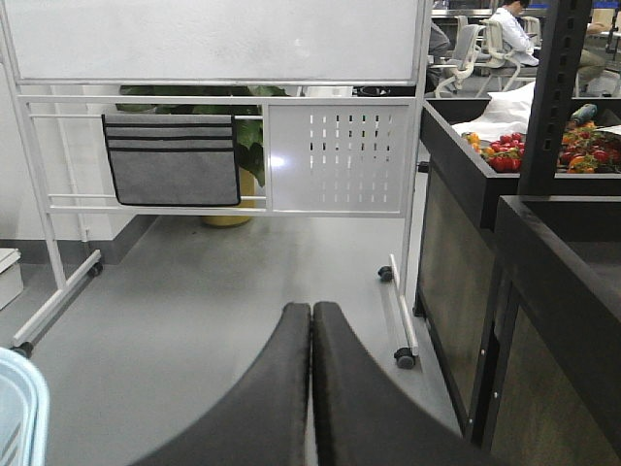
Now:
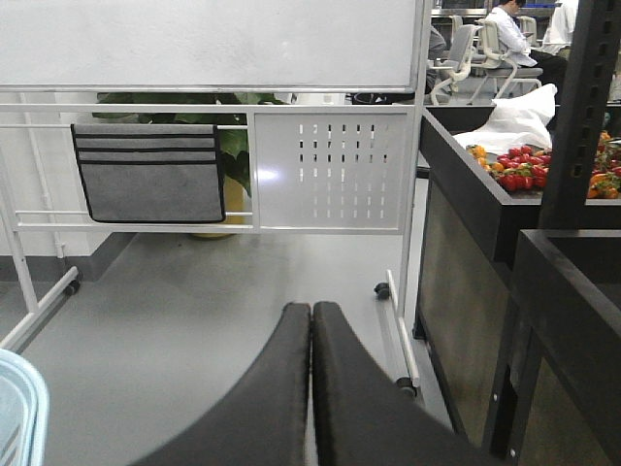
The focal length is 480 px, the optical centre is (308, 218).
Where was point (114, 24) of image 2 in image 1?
[143, 23]
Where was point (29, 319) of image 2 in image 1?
[58, 297]
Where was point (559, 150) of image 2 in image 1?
[532, 128]
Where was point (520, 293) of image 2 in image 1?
[500, 250]
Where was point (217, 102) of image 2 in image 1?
[232, 94]
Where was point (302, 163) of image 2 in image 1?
[312, 151]
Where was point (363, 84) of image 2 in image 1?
[368, 78]
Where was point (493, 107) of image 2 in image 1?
[489, 99]
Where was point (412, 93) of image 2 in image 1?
[414, 86]
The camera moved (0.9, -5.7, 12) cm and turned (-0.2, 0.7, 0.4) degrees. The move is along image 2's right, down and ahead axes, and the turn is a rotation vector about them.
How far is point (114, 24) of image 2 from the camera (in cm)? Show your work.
In image 1: (143, 23)
Lens distortion: small
With the camera's turn undone = (143, 23) rotated by (0.2, -0.7, -0.4) degrees = (135, 21)
Shift in x = 135 - 114 = 21 px
Pixels from centre = 135 - 308 = -173 px
Depth = (focal length × move right - pixels from centre × move ahead) / shift = (480 × 0.9 - (-173) × 12) / 21 = (432 - (-2076)) / 21 = 2508 / 21 = 119.4 cm
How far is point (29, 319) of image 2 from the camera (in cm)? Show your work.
In image 1: (58, 297)
Lens distortion: small
With the camera's turn undone = (58, 297) rotated by (0.2, -0.7, -0.4) degrees = (51, 298)
Shift in x = 51 - 29 = 22 px
Pixels from centre = 51 - 308 = -257 px
Depth = (focal length × move right - pixels from centre × move ahead) / shift = (480 × 0.9 - (-257) × 12) / 22 = (432 - (-3084)) / 22 = 3516 / 22 = 159.8 cm
